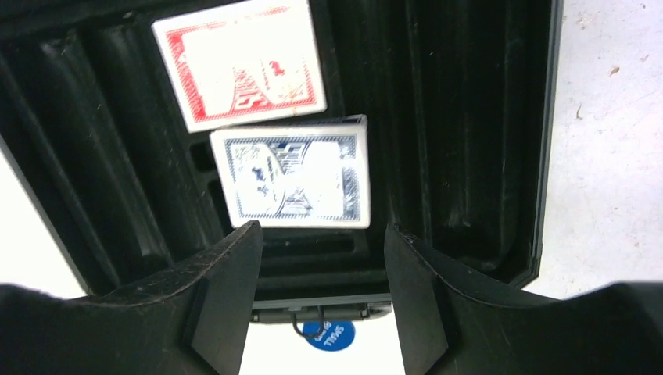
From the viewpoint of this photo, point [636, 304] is 0.033 meters away.
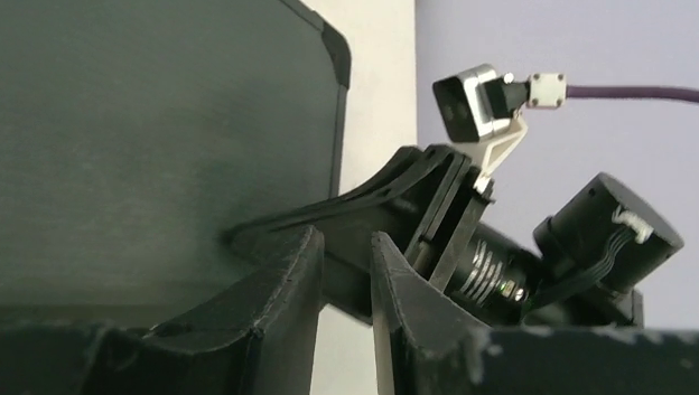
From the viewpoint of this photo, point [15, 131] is 0.168 meters away.
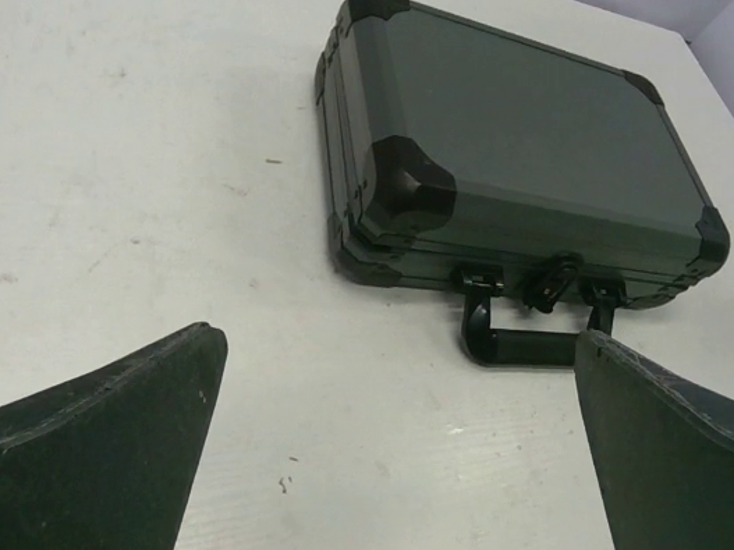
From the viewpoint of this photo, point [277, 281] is 0.414 meters away.
